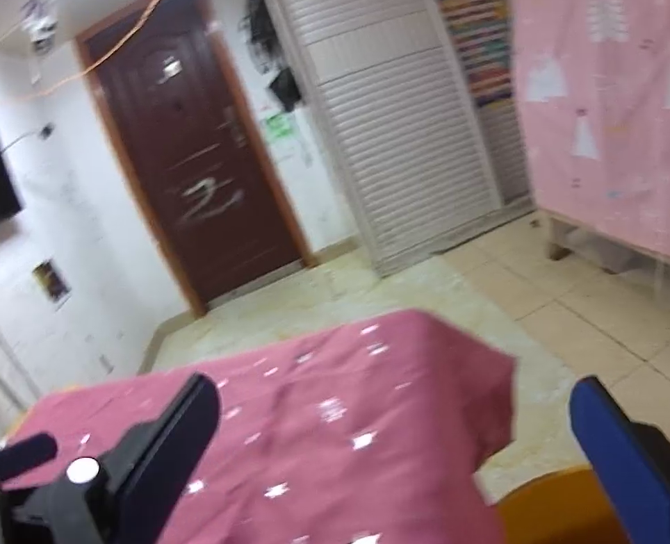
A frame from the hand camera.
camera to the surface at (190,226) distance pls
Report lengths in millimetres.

It's roughly 2618 mm from the lens.

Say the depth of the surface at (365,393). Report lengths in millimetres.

Estimated at 287 mm.

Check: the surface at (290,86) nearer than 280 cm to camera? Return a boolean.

True

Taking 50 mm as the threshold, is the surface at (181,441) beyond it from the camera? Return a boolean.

True

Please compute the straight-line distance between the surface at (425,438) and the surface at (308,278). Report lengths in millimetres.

The distance is about 2406 mm.

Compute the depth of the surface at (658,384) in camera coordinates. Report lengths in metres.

Looks like 0.893 m.

